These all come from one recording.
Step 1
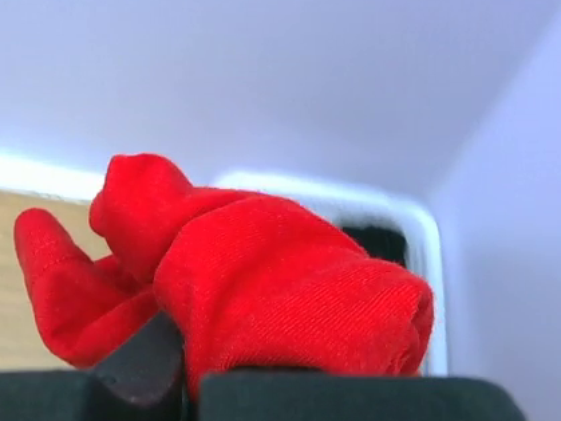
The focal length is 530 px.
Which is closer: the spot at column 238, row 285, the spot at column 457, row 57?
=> spot at column 238, row 285
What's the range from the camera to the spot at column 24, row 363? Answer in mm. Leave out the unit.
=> 578
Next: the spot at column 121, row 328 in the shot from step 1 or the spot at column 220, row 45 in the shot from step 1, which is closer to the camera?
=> spot at column 121, row 328 in the shot from step 1
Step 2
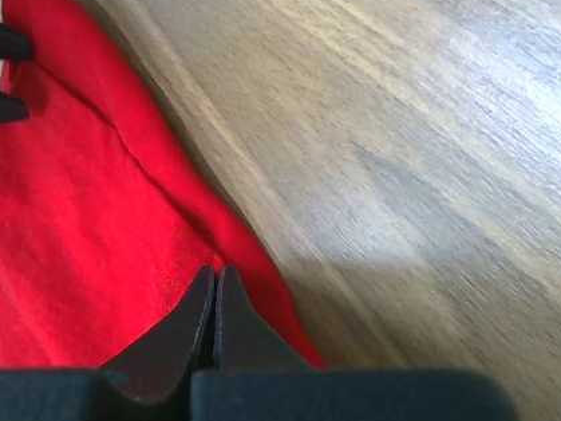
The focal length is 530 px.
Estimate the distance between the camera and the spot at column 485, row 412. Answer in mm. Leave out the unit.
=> 33
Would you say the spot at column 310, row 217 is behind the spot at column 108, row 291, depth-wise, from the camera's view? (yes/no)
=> no
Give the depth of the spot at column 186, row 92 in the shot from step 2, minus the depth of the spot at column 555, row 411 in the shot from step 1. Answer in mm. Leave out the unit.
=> -264
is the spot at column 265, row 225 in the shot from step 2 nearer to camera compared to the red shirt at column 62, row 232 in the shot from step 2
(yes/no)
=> yes
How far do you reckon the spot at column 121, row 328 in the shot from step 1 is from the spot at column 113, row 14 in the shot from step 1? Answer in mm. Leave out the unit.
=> 412
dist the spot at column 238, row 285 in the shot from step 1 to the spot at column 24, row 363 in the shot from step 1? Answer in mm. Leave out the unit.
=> 580
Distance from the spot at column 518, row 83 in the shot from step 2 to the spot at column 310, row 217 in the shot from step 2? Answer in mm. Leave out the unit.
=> 61
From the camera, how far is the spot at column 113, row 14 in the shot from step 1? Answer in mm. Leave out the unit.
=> 468
